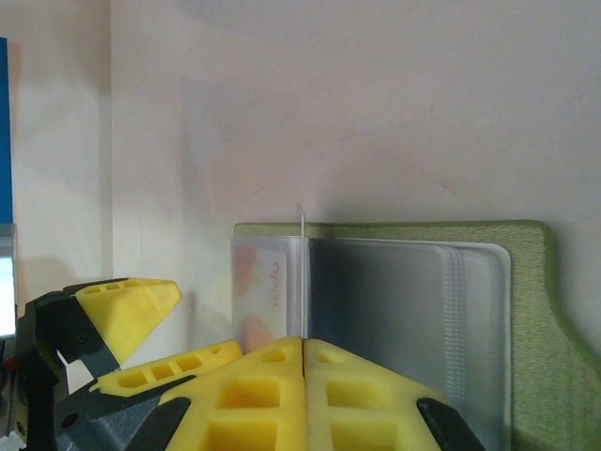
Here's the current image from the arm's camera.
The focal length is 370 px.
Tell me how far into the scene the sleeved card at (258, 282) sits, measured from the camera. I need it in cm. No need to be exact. 17 cm
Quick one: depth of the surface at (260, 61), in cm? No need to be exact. 19 cm
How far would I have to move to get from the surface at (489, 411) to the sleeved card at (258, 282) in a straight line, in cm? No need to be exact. 11 cm
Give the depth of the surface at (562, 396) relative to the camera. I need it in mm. 78 mm
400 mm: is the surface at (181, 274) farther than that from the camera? nope
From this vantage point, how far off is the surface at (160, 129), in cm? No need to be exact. 34 cm
